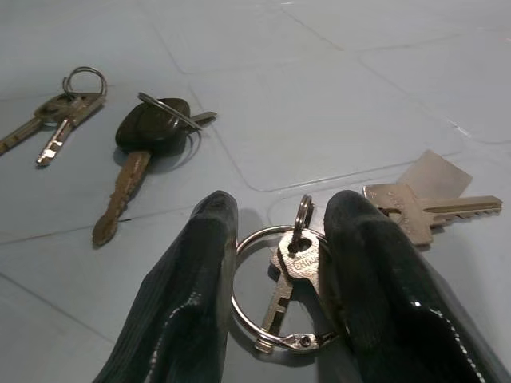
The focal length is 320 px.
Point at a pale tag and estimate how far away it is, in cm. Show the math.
Pixel: (435, 175)
Edges: (412, 165), (459, 196)
Size in pixels = √((459 - 412)² + (196 - 165)²) = 56 px
Real size ≈ 2.1 cm
Distance = focal length · real size / size in pixels = 320 · 2.1 / 56 = 12.0 cm
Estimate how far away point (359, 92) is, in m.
0.18
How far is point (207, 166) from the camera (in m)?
0.14
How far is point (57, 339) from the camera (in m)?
0.09
